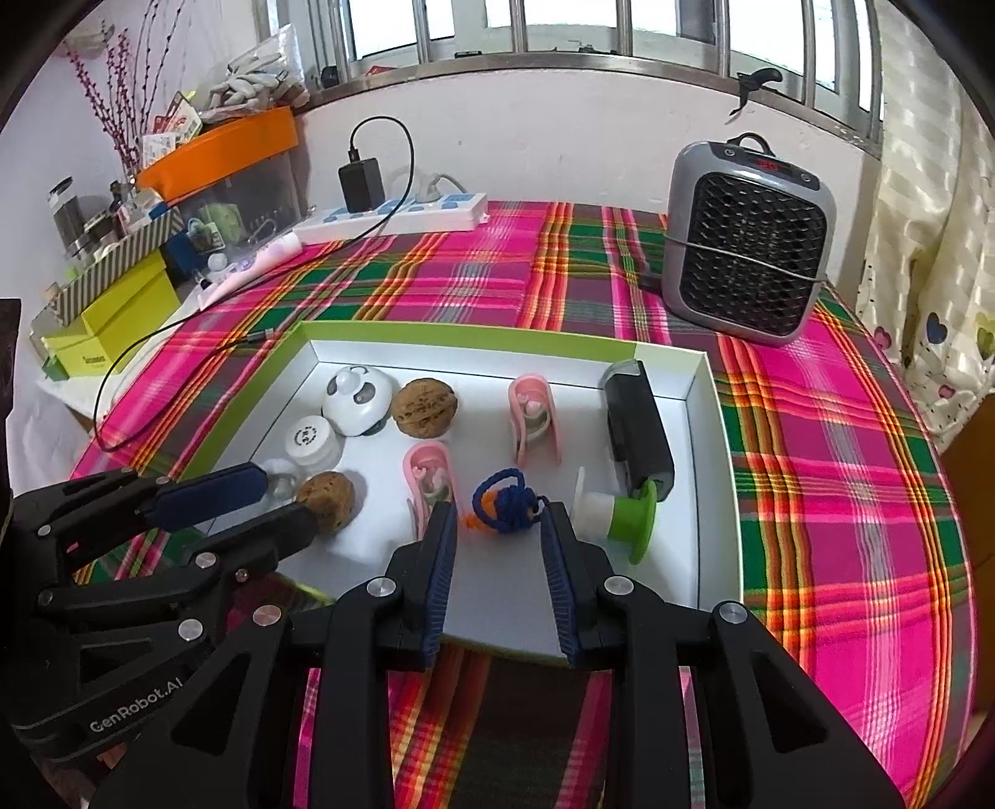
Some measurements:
How wide is the walnut seen at (423, 408), for grasping purposes?
=> Just about 29 mm.
For this photo, is the black adapter seen at (360, 178) or the walnut seen at (423, 408) closer to the camera?
=> It looks like the walnut is nearer.
What's the depth to the power strip seen at (458, 211)?
=> 370 mm from the camera.
